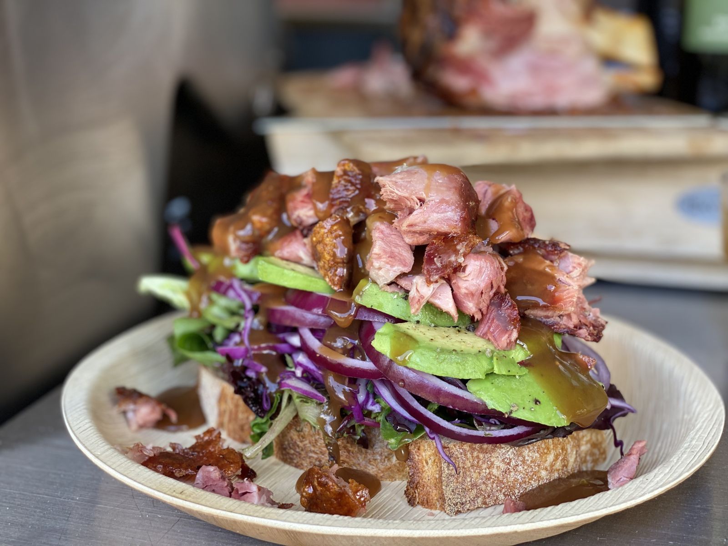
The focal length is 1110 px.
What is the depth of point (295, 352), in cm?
38.8
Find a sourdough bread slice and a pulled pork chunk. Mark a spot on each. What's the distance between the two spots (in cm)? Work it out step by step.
Sourdough bread slice: pixel (422, 459), depth ≈ 36.2 cm
Pulled pork chunk: pixel (199, 457), depth ≈ 37.2 cm
Difference across the image ≈ 7.5 cm
Depth difference = 37.2 - 36.2 = 1.0 cm
Distance = √(difference across the image² + depth difference²) = √(7.5² + 1.0²) = 7.6 cm
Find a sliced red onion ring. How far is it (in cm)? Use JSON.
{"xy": [453, 429], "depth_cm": 35.6}
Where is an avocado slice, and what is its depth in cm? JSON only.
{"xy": [445, 350], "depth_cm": 34.6}
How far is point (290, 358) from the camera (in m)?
0.389
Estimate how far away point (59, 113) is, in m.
0.488
